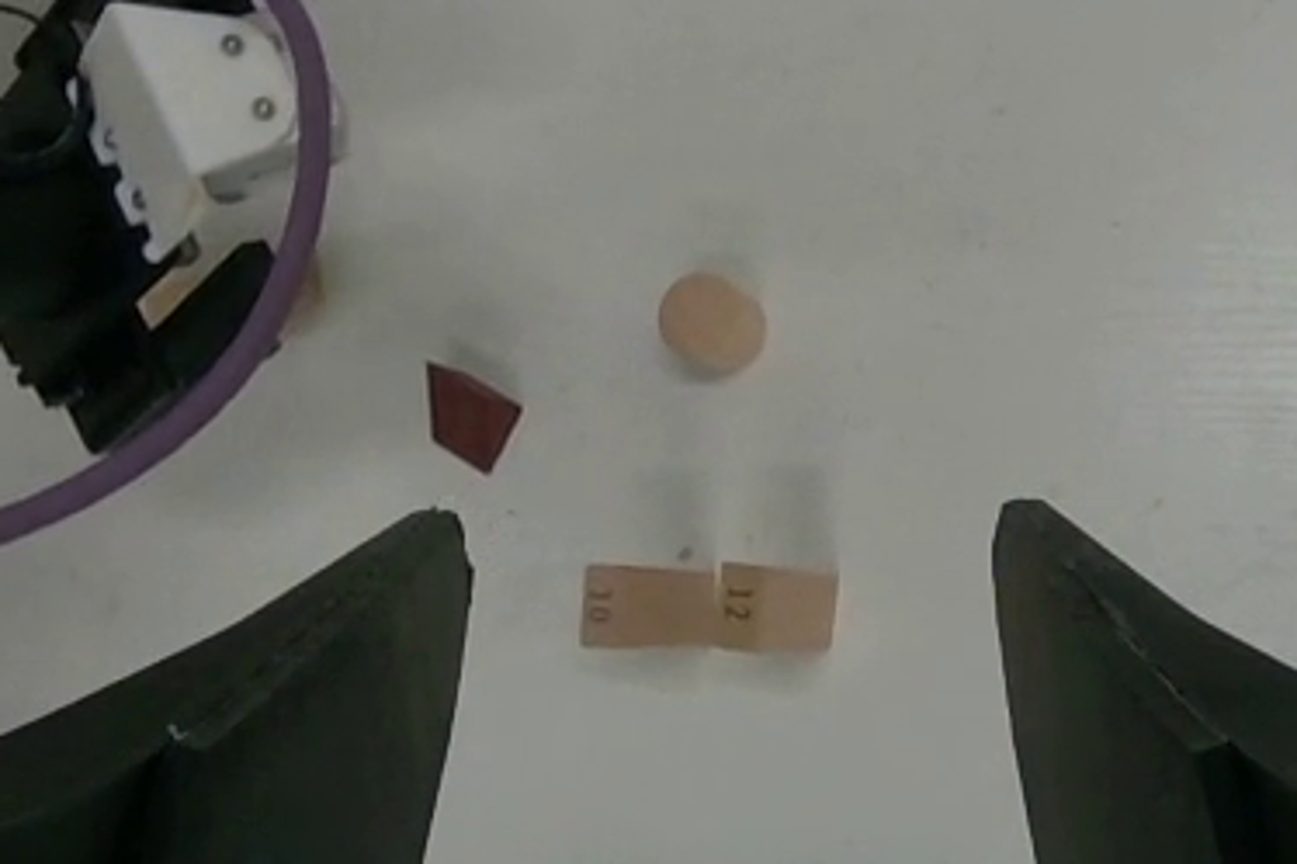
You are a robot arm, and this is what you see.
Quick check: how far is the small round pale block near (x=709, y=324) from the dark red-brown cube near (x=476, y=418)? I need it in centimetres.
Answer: Best guess: 9.7 centimetres.
